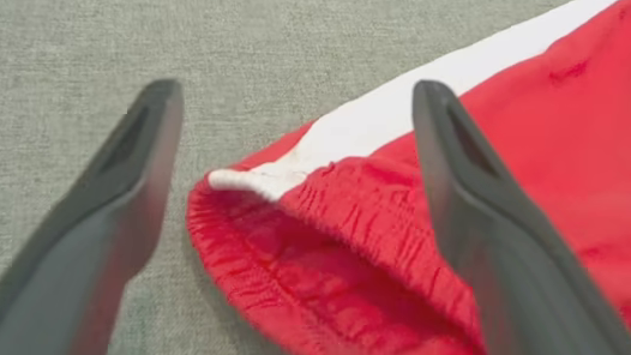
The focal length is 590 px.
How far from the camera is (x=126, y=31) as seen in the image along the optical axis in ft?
0.730

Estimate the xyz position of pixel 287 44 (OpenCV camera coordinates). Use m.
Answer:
(-0.011, -0.055, 0.239)

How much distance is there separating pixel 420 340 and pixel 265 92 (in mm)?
109

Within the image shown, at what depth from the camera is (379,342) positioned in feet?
0.497

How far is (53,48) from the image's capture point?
8.26 inches

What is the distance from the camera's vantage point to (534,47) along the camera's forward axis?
25.4cm

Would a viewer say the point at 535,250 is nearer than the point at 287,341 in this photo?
Yes

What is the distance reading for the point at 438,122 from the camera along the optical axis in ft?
0.308

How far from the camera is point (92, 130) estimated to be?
7.69 inches

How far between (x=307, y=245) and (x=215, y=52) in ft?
0.310

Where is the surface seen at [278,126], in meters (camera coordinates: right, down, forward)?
(-0.013, -0.019, 0.214)

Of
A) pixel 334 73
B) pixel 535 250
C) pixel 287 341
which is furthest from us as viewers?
pixel 334 73

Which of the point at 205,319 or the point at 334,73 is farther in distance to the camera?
the point at 334,73

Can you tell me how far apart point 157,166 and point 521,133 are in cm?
17.6

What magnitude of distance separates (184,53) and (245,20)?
3.4 centimetres

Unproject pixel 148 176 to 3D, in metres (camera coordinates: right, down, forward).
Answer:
(-0.024, 0.000, 0.083)

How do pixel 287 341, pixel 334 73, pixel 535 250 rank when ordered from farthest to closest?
1. pixel 334 73
2. pixel 287 341
3. pixel 535 250

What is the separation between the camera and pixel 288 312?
161 millimetres

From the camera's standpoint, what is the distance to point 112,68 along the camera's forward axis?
21.1 centimetres

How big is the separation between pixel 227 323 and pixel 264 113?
7.7 cm

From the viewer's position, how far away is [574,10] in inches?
10.83
